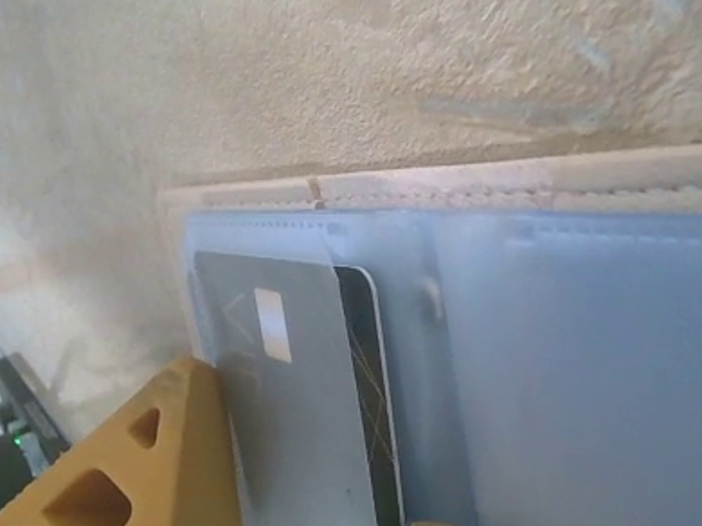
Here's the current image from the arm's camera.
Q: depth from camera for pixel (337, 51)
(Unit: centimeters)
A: ~9.2 centimeters
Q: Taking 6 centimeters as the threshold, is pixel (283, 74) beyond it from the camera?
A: Yep
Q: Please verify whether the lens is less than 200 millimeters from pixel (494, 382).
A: Yep
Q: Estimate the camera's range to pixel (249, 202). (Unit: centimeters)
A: ~12.4 centimeters
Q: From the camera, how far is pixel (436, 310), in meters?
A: ~0.089 meters
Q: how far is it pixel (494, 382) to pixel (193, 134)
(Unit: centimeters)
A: ~7.9 centimeters
